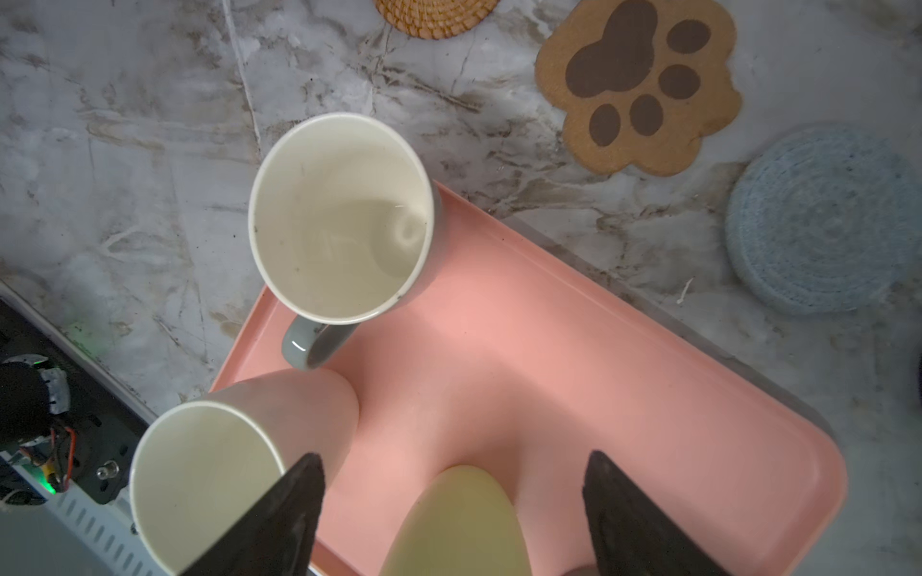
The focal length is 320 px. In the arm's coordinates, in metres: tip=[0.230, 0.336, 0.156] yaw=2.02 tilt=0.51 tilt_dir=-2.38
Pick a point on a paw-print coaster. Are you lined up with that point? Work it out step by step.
Paw-print coaster: at (632, 61)
Going straight down, the gripper lands at: (483, 365)
Error right in the image ≈ 0.096 m
Error up in the image ≈ 0.188 m
Image right, in the arm's axes = (cos(yaw), sin(yaw)) = (cos(2.02), sin(2.02)) = (-0.434, 0.901)
Image up, in the arm's axes = (-sin(yaw), cos(yaw)) = (-0.901, -0.434)
Move = error right × image right + error up × image up = 0.096 × (-0.434, 0.901) + 0.188 × (-0.901, -0.434) = (-0.211, 0.005) m
Goal = tip + move = (0.230, 0.336) + (-0.211, 0.005) = (0.019, 0.341) m
Distance to move = √((-0.211)² + 0.005²) = 0.211 m
Lined up (within 0.02 m)? 0.211 ≥ 0.02, so no
